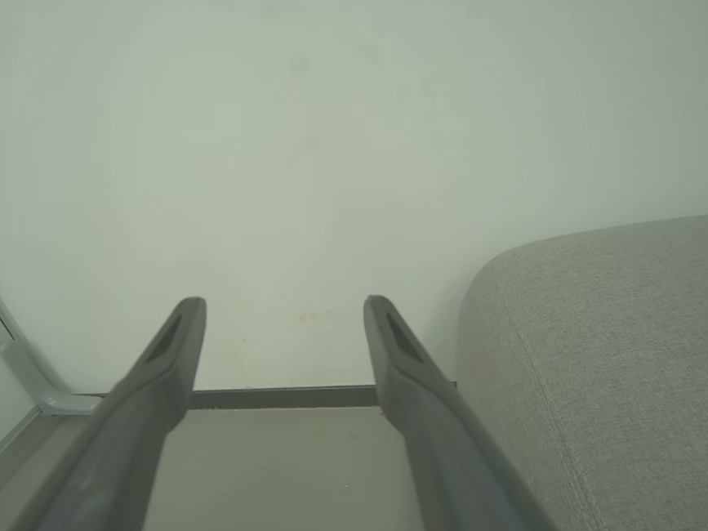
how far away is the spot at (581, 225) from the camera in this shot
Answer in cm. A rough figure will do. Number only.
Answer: 54
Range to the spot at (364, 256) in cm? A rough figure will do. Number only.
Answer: 60
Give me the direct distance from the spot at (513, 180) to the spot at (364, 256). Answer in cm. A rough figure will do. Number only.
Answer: 21
